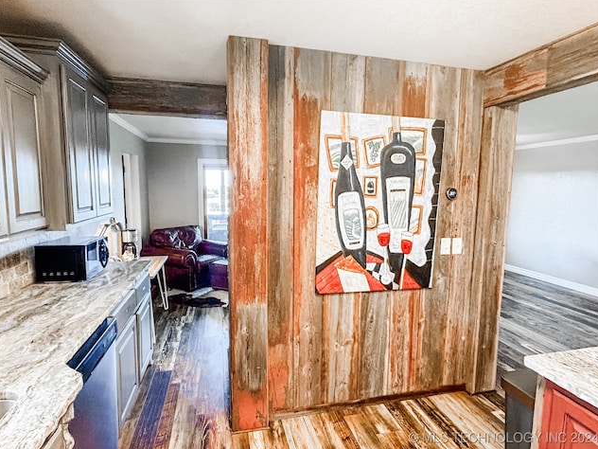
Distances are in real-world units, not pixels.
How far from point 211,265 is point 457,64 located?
13.3 feet

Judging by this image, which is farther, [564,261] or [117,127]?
[564,261]

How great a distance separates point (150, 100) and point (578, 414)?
3.06 metres

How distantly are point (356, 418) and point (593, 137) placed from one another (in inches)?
213

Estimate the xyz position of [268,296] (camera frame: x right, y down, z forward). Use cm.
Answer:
(-20, 46, 209)

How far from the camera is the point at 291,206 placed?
207 cm

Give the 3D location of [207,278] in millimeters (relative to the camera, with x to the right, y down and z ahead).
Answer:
(-1430, 837, 5076)

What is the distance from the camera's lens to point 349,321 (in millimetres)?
2241

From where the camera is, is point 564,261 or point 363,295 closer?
point 363,295

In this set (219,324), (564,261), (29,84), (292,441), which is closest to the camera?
(29,84)

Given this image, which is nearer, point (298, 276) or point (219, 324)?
point (298, 276)

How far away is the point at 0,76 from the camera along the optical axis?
140 cm

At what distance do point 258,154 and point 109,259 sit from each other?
5.73 feet

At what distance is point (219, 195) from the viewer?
612 cm

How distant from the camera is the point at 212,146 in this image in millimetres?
5938

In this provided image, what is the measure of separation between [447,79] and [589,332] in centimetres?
335

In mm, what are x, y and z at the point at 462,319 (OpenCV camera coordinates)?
(1240, 723, 2462)

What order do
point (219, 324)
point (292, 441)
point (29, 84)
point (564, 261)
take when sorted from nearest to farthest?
1. point (29, 84)
2. point (292, 441)
3. point (219, 324)
4. point (564, 261)

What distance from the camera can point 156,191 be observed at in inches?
223

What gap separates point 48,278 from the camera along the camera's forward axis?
2.02m

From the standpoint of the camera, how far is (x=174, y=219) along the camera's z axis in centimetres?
578

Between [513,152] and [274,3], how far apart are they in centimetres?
192

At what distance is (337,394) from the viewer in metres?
2.27
